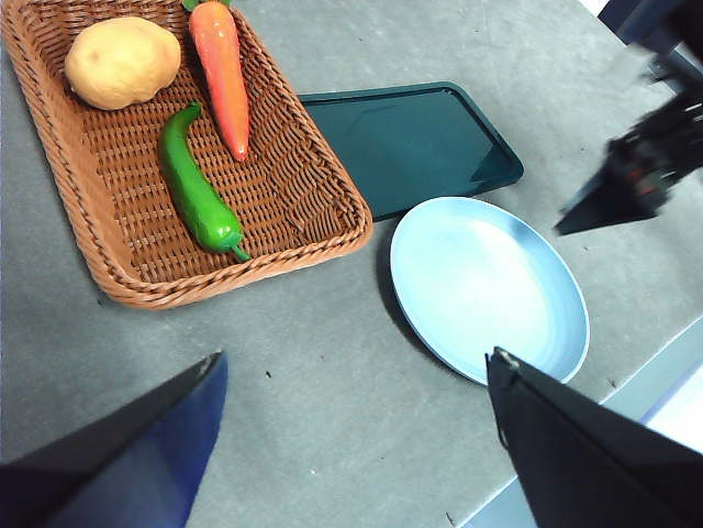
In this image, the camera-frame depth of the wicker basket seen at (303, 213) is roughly 41.1 cm.
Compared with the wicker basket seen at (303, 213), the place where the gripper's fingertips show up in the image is lower.
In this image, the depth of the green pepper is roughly 35.3 cm.
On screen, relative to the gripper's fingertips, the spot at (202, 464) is lower.
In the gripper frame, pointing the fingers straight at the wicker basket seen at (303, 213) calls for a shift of 4.7 cm to the left and 3.4 cm down.
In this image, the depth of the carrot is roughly 42.6 cm.
